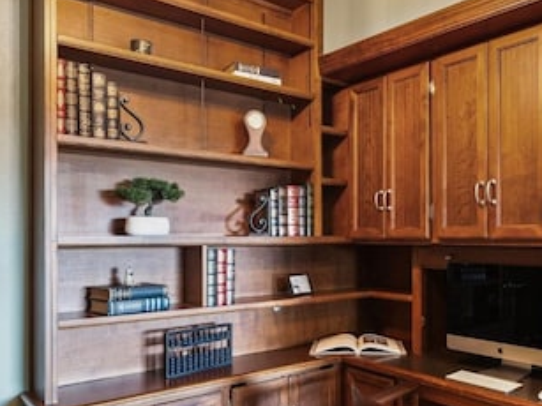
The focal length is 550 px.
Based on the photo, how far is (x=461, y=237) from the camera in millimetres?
2419

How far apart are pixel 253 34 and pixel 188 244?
46.1 inches

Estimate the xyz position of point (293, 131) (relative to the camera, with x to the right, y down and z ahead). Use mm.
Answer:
(150, -404, 3216)

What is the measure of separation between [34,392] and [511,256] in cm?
216

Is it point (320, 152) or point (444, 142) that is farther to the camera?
point (320, 152)

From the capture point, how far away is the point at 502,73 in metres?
2.27

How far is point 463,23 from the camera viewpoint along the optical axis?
2327 mm

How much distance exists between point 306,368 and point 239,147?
3.97 feet

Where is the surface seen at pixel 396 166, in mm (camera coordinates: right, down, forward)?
(651, -185, 2768)

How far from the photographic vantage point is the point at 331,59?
119 inches

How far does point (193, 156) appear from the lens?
2.61m

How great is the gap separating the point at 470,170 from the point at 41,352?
192 cm

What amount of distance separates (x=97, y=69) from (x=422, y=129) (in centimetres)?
151

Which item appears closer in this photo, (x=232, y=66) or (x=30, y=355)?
(x=30, y=355)

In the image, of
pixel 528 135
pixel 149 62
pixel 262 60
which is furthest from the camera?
pixel 262 60

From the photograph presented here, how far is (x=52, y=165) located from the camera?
2.25 m

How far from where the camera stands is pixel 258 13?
10.4 feet

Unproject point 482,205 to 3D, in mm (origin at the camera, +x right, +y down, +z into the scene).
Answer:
(945, 9, 2325)

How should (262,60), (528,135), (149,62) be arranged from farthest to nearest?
(262,60) → (149,62) → (528,135)

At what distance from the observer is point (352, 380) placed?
268 centimetres

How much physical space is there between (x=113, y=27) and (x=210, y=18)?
436mm

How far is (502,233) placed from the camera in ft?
7.31

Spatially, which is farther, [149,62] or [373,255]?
[373,255]
